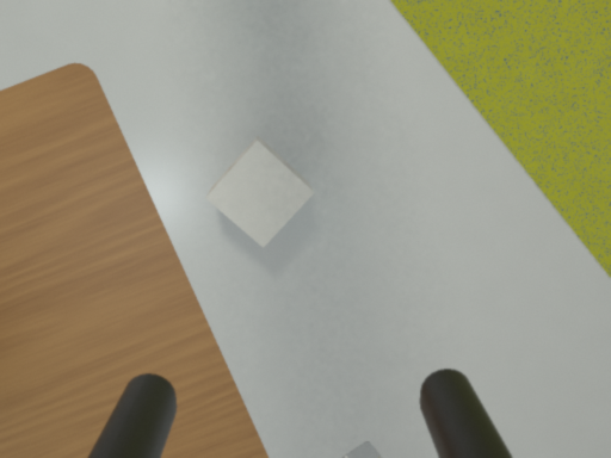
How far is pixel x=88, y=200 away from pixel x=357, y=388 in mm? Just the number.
268

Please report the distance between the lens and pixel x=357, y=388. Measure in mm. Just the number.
478

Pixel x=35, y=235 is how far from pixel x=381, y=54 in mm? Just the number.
298

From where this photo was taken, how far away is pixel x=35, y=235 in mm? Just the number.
428

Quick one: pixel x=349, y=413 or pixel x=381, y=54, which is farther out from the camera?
pixel x=349, y=413

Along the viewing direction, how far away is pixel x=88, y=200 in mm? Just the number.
425

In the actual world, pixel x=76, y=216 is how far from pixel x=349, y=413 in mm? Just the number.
278

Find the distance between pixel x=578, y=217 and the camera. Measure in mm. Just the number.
1314

